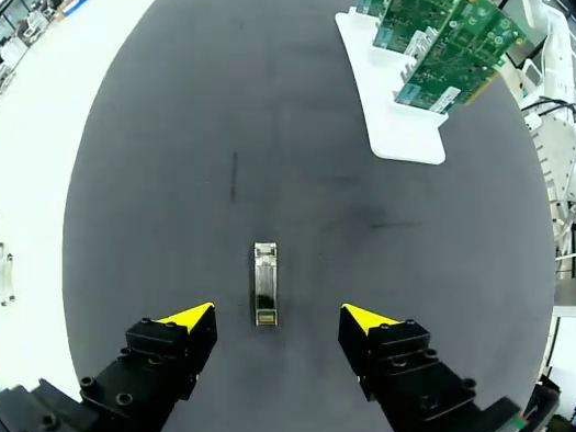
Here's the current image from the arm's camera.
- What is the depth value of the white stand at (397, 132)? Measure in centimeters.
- 18.2cm
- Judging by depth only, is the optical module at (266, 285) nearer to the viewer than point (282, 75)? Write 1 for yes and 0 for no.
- 1
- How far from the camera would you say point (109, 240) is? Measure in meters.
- 0.151m
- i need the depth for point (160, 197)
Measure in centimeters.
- 16.2cm
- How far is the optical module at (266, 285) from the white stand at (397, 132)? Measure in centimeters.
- 17.0cm
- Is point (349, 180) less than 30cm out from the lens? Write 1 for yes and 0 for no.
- 1
